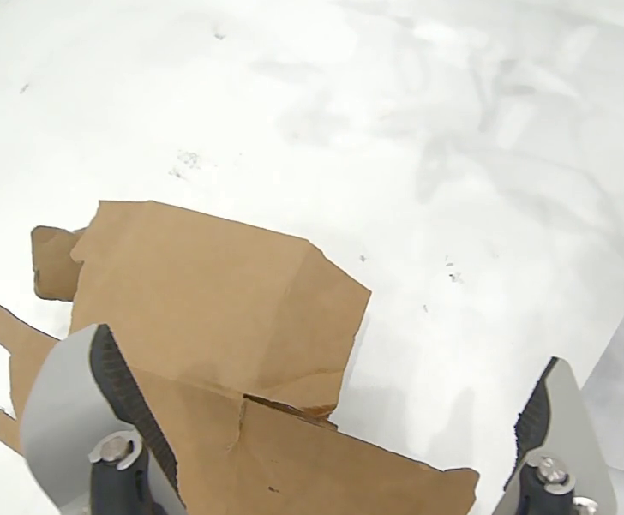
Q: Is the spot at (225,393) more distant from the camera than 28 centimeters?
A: no
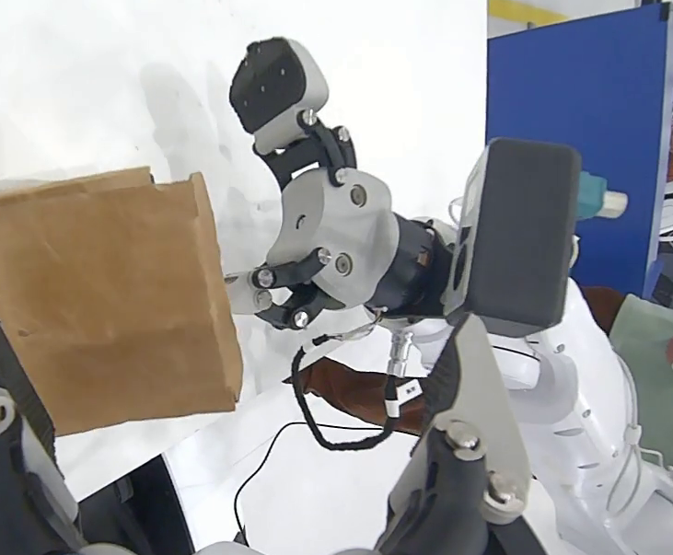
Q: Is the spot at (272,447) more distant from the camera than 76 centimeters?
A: yes
